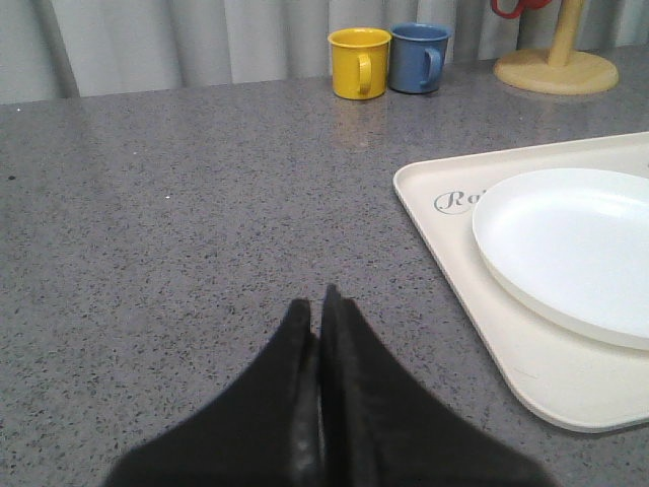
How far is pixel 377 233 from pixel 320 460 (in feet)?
1.03

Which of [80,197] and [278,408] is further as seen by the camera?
[80,197]

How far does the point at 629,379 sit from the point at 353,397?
26.0 cm

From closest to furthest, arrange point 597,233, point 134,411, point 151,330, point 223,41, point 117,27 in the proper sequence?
point 134,411 < point 151,330 < point 597,233 < point 117,27 < point 223,41

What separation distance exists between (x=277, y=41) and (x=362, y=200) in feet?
1.11

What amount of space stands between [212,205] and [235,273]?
3.84 inches

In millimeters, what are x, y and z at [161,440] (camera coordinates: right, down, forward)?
(-20, 27, 63)

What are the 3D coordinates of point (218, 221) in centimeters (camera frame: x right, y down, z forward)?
(-8.9, 0.1, 41.2)

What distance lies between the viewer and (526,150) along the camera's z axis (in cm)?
46.8

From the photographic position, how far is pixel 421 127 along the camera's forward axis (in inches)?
21.74

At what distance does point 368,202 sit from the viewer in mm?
430

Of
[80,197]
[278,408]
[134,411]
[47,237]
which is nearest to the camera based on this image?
[278,408]

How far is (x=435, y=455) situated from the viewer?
0.06m

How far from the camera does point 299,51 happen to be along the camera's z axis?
69.2cm

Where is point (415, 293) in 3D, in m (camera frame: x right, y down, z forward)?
(0.061, 0.049, 0.335)

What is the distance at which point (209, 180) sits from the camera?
470mm

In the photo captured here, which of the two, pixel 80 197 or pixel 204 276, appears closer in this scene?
pixel 204 276

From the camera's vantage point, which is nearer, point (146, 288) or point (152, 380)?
point (152, 380)

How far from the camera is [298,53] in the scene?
0.69 meters

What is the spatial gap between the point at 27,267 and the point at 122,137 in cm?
22.2

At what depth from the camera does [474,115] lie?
57.3 centimetres

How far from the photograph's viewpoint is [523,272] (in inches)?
13.54

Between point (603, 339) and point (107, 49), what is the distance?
0.63m
